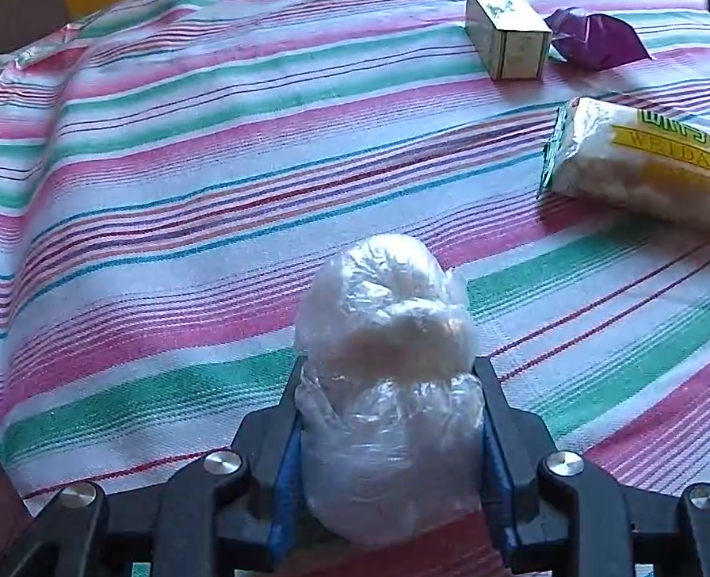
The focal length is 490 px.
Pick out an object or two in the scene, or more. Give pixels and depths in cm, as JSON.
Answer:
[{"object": "green-and-white small box", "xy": [506, 34], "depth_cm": 21.4}, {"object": "striped tablecloth", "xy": [181, 165], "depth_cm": 19.4}, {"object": "purple wrapper", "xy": [597, 38], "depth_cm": 22.0}, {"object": "yellow-labelled snack packet", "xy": [657, 177], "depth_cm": 15.4}]

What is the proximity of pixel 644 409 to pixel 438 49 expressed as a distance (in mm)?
224

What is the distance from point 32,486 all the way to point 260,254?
0.353 feet

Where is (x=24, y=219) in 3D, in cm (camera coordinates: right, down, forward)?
(-15.5, -2.8, 18.8)

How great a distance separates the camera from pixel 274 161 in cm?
19.3

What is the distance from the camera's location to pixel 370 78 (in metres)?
0.235

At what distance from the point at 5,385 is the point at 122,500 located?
4.03 inches

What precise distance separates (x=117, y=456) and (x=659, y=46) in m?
0.390

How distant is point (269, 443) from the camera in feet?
0.289

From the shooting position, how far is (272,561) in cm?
6.8

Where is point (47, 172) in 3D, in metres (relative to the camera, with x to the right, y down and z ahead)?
(-0.148, -0.051, 0.194)

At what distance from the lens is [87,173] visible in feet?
0.619

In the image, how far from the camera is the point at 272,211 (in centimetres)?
17.5

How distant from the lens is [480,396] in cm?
9.8

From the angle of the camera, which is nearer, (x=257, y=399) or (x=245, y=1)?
(x=257, y=399)

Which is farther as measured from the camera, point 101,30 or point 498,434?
point 101,30

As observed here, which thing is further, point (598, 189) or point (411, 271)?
point (598, 189)

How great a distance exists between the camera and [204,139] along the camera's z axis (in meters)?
0.205
